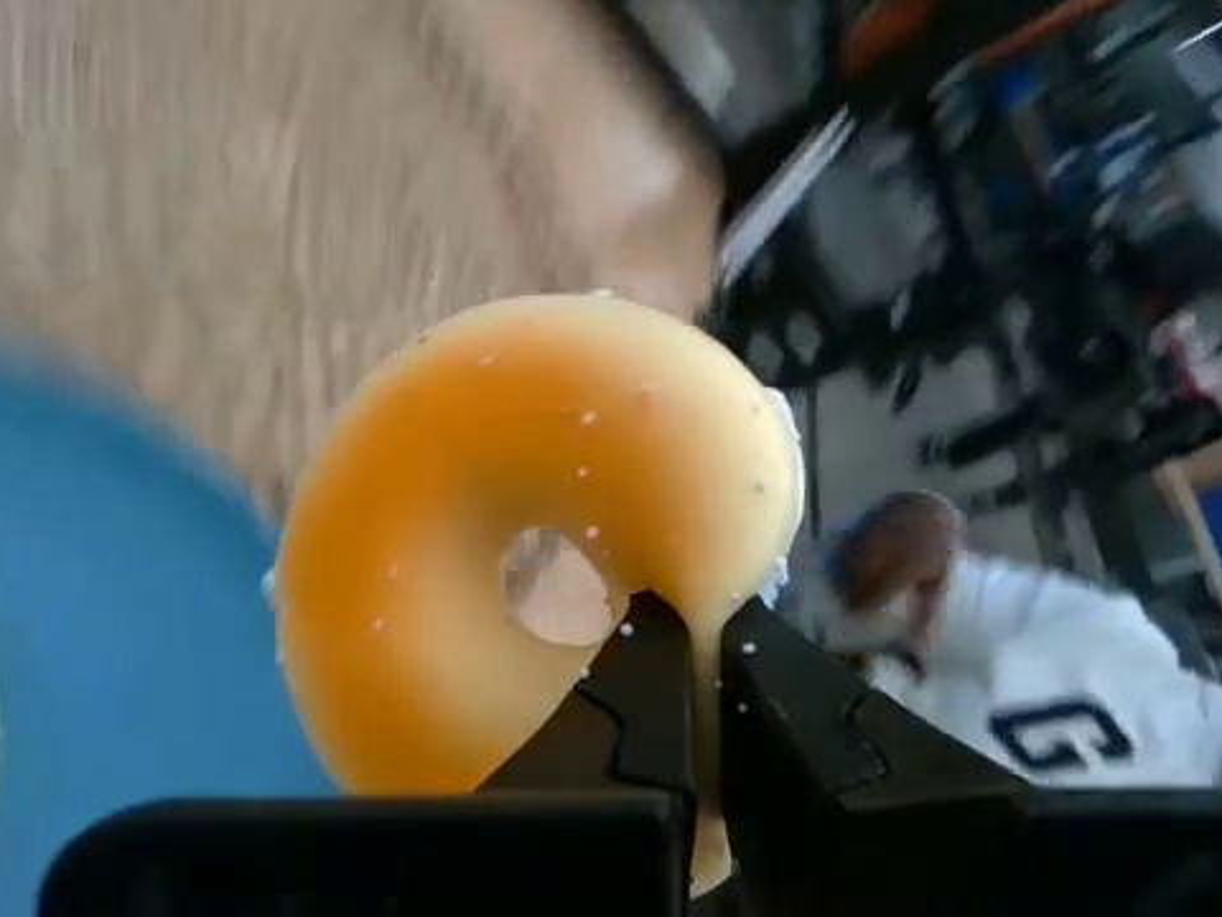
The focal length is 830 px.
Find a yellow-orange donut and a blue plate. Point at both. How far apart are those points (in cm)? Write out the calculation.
Yellow-orange donut: at (563, 416), depth ≈ 10.3 cm
Blue plate: at (100, 546), depth ≈ 19.8 cm
Gap across the image ≈ 12.0 cm
Depth gap = 19.8 - 10.3 = 9.5 cm
Total distance = sqrt(gap across the image^2 + depth gap^2) = sqrt(12.0^2 + 9.5^2) = 15.3 cm
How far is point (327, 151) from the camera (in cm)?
32.3
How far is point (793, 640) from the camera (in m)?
0.087
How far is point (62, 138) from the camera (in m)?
0.239
